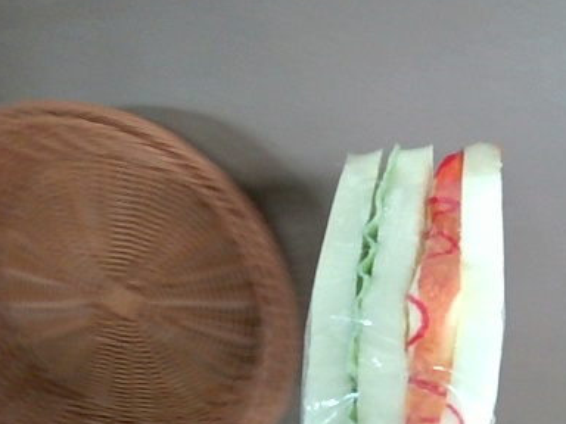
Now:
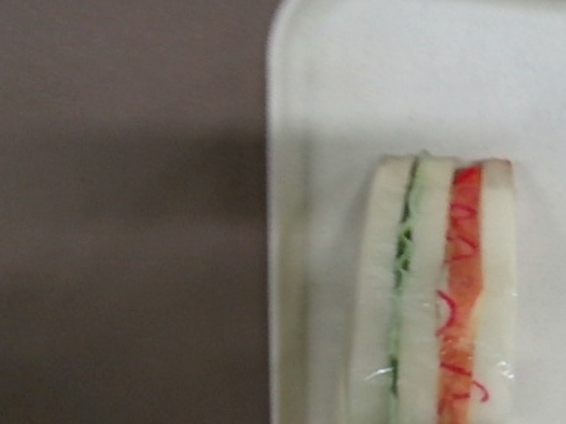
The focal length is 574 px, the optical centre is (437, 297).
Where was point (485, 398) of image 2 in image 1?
moved
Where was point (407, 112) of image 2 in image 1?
out of view
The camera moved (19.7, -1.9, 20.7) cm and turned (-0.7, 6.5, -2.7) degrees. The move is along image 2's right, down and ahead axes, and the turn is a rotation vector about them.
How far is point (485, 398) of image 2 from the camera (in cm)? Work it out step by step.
In image 1: it moved, so can't triangulate
Depth by eye ≈ 16.3 cm
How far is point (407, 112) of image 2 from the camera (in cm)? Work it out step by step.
In image 1: out of view, so can't triangulate
Depth by eye ≈ 20.2 cm
